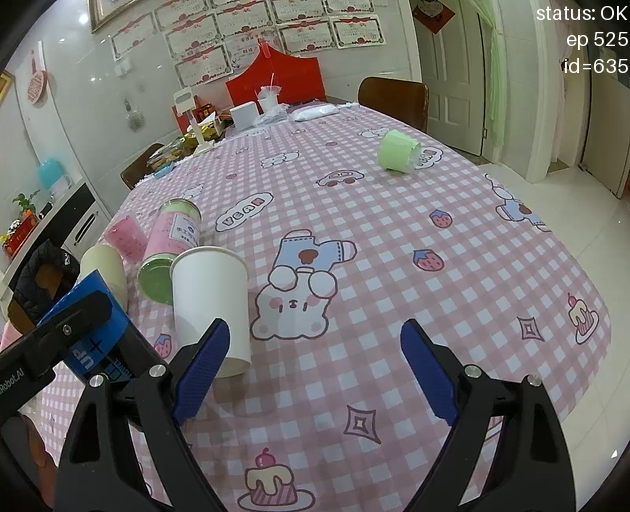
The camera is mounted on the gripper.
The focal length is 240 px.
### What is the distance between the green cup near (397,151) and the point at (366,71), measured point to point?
Approx. 1.155 m

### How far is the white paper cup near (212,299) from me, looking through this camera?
Approx. 0.159 m

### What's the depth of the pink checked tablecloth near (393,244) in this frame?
Approx. 0.235 m

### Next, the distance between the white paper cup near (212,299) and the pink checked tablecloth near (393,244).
Approx. 0.174 m

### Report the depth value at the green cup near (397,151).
Approx. 0.292 m

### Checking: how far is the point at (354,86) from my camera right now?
Approx. 1.082 m

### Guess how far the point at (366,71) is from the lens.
Approx. 1.028 m

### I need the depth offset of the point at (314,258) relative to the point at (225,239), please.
Approx. -0.059 m

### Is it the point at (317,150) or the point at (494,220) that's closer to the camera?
The point at (494,220)

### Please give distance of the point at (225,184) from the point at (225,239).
Approx. 0.177 m

